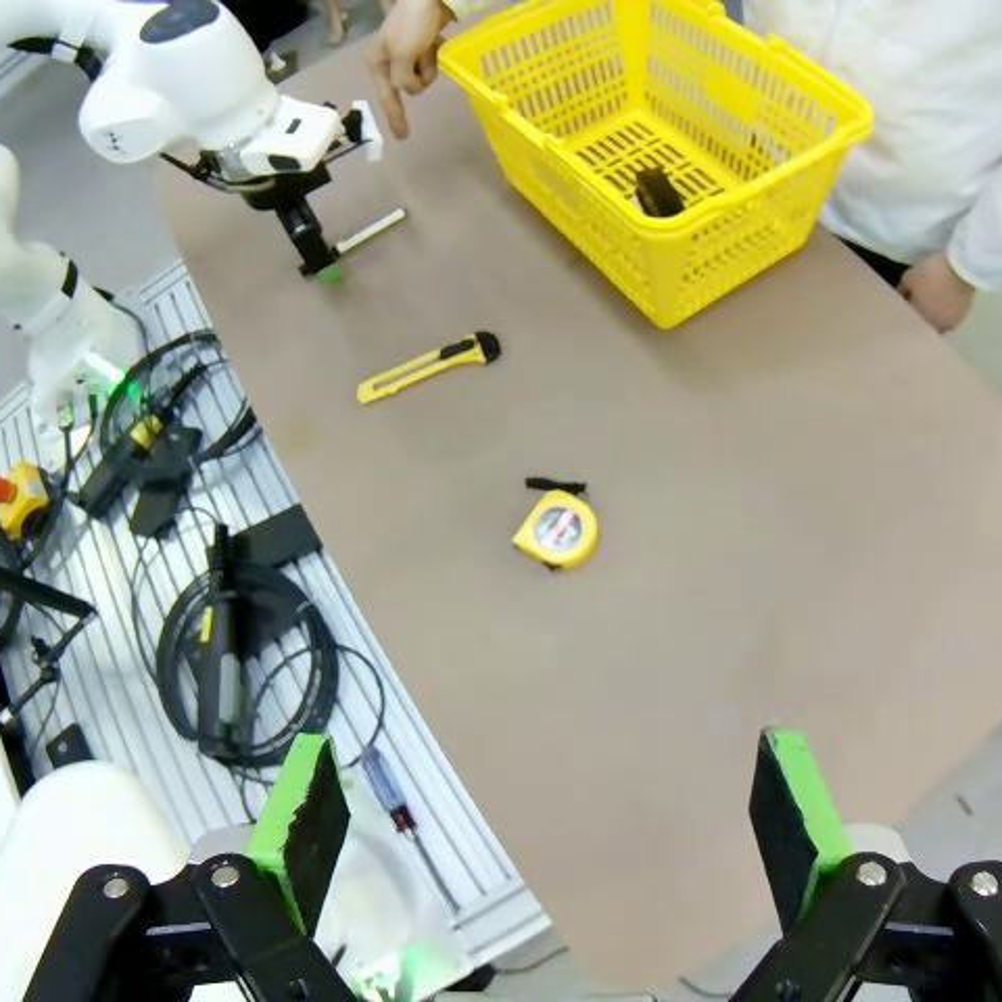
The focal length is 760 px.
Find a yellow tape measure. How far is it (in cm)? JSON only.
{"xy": [562, 533], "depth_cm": 61.6}
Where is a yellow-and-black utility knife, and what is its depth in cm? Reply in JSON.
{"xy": [479, 349], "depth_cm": 70.6}
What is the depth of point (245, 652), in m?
0.780
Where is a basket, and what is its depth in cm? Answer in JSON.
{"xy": [593, 92], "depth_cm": 75.6}
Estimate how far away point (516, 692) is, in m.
0.597
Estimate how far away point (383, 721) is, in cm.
74.7
